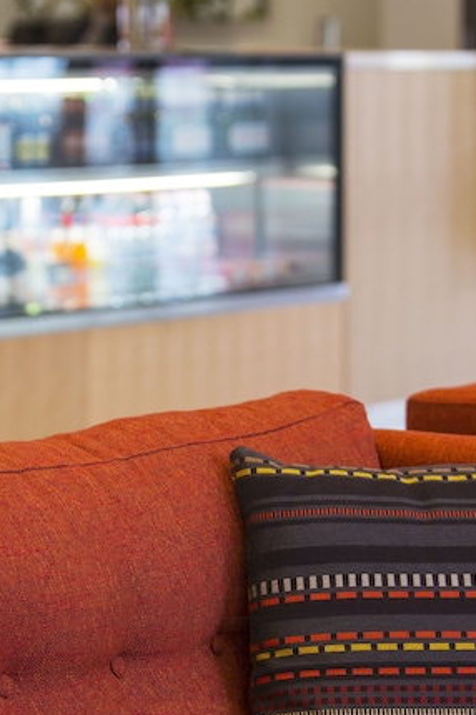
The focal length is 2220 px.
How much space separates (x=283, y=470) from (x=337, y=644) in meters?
0.22

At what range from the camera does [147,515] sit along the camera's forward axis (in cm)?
249

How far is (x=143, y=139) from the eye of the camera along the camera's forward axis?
19.8ft

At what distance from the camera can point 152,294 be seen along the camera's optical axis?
20.2 feet

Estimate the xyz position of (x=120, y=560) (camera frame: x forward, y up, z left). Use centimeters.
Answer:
(243, -22, 13)

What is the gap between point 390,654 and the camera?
2.50 metres

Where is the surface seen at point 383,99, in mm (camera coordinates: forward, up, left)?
(6729, 778, -439)

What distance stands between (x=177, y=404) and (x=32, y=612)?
3865mm

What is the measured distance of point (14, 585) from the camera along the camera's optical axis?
230 cm

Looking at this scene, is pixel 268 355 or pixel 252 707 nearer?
pixel 252 707

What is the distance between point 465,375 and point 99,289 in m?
1.67

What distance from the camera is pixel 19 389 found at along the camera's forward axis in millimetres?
5681

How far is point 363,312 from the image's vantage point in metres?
6.79

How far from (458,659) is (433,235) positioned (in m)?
4.57

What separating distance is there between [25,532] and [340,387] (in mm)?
4431

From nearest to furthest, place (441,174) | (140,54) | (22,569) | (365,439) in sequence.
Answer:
(22,569), (365,439), (140,54), (441,174)

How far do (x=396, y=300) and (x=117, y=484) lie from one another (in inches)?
176

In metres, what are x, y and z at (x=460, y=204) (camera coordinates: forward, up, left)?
(7.10, 0.49, -0.71)

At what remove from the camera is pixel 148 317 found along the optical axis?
239 inches

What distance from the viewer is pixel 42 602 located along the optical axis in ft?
7.62

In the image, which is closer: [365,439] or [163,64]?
[365,439]

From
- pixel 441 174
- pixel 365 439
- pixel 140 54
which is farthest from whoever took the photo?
pixel 441 174

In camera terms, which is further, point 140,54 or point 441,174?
point 441,174
